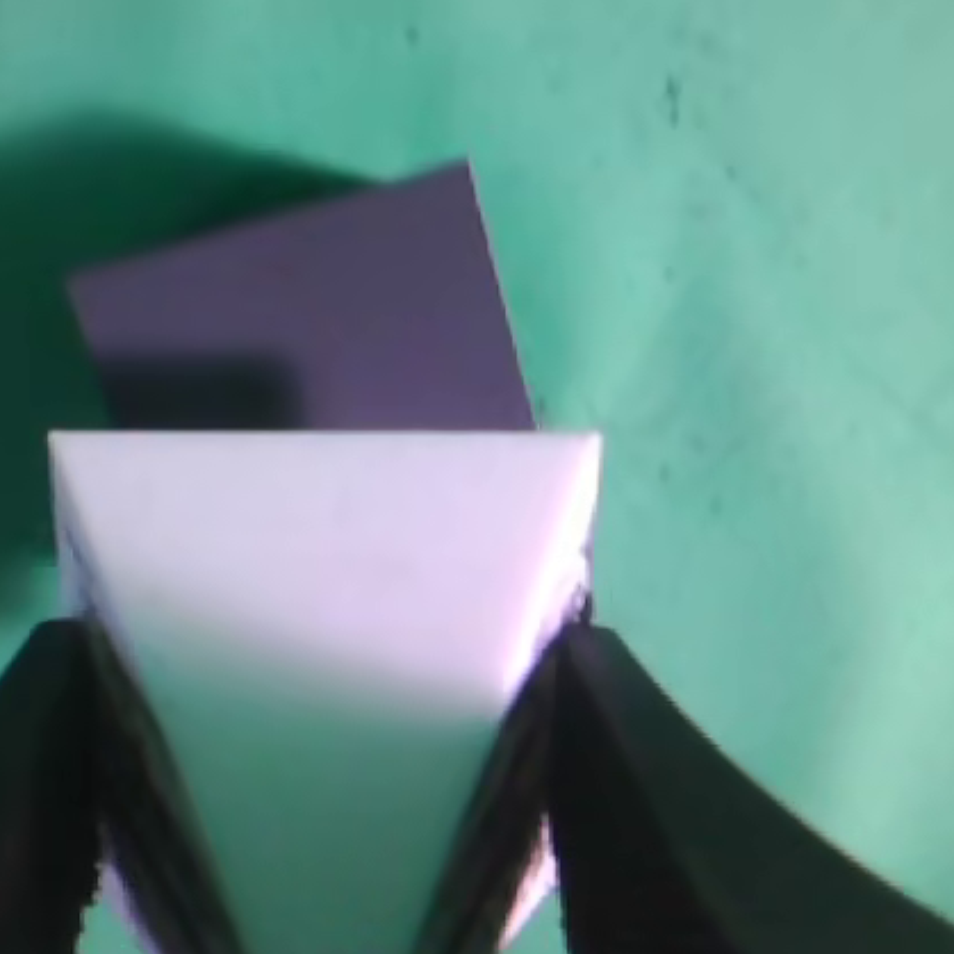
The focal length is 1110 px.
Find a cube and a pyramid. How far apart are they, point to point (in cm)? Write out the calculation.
Cube: pixel (322, 322), depth ≈ 15.2 cm
Pyramid: pixel (322, 549), depth ≈ 11.1 cm
Gap across the image ≈ 2.5 cm
Depth gap = 15.2 - 11.1 = 4.1 cm
Total distance = √(gap across the image² + depth gap²) = √(2.5² + 4.1²) = 4.8 cm
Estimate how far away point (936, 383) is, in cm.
22.5
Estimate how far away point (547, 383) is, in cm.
21.7
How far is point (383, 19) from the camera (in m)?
0.204
